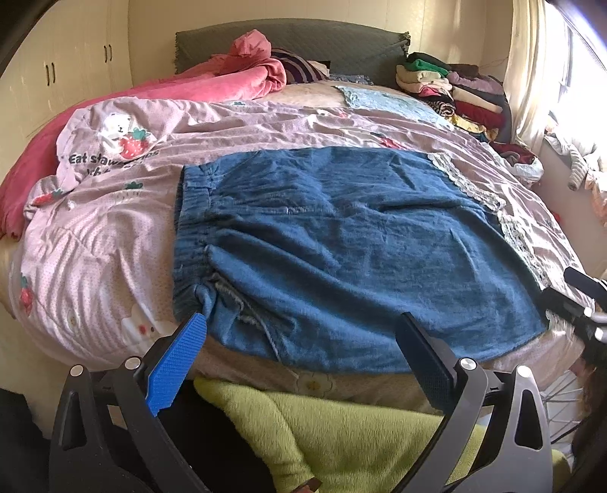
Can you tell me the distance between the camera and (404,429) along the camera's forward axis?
0.12 metres

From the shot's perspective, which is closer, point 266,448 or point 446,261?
point 266,448

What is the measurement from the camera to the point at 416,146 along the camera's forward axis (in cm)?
46.6

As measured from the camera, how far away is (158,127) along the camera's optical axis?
0.41m

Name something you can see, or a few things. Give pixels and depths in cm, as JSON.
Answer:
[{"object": "rumpled pink blanket", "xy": [235, 76], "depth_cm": 71.1}, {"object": "pink strawberry-print quilt", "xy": [114, 212], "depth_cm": 25.0}]

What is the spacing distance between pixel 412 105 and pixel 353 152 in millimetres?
1024

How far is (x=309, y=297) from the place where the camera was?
185 mm

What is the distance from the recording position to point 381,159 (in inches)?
14.35

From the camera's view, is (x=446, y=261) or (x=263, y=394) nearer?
(x=263, y=394)

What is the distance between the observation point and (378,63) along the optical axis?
4.810ft

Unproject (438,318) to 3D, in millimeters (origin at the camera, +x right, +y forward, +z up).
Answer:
(126, 182, -63)

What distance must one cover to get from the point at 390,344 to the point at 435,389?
0.11 metres

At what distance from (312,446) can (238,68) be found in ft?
4.53

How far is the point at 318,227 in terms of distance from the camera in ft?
0.75

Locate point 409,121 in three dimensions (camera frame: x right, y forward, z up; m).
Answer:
(0.346, 0.609, 0.411)

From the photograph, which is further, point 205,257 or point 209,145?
point 209,145

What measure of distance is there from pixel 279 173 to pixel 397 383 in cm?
26.8

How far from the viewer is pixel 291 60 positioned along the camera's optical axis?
1181 millimetres
